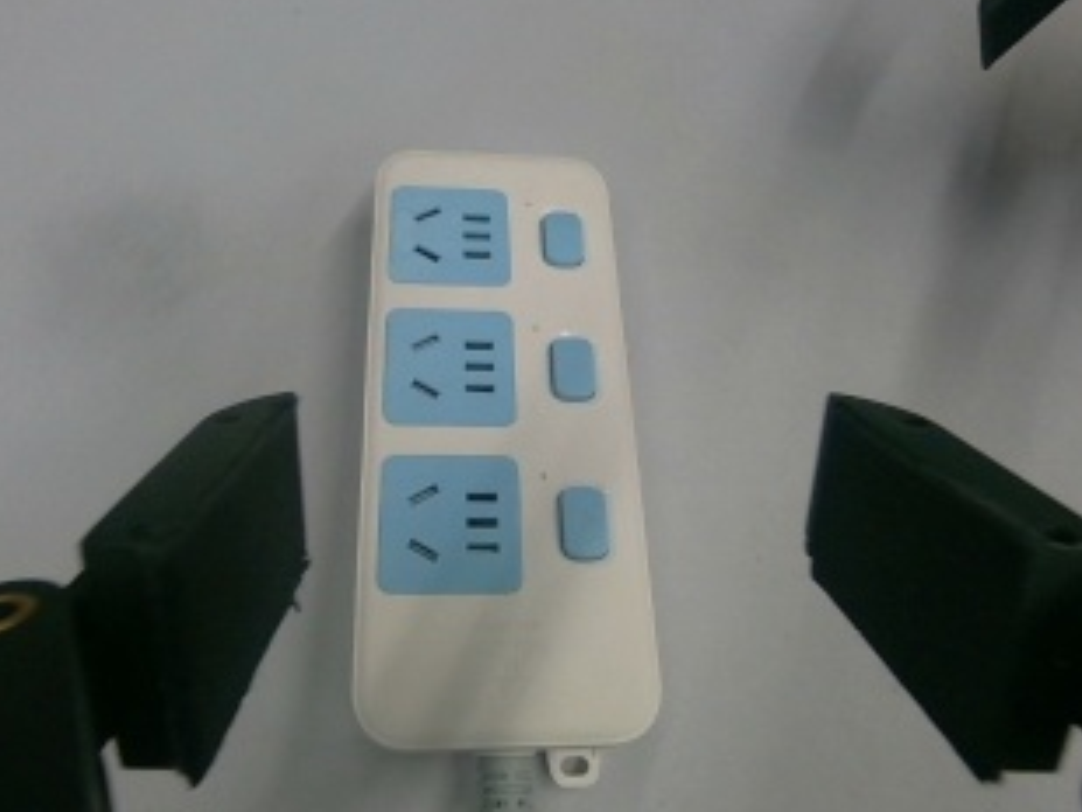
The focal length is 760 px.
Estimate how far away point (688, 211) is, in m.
0.264
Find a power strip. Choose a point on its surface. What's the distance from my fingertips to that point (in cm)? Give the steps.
Where the fingertips would meet: pixel (559, 435), depth: about 11.2 cm
Power strip: pixel (509, 449), depth: about 19.0 cm
Ahead = object depth - fingertip depth = 19.0 - 11.2 = 7.8 cm
Right of the fingertips: about -0.5 cm
Down from the fingertips: about 0.8 cm
Straight-line distance = sqrt(ahead^2 + right^2 + down^2) = sqrt(7.8^2 + (-0.5)^2 + 0.8^2) = 7.9 cm
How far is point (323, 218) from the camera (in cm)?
25.1
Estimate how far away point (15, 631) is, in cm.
6.3
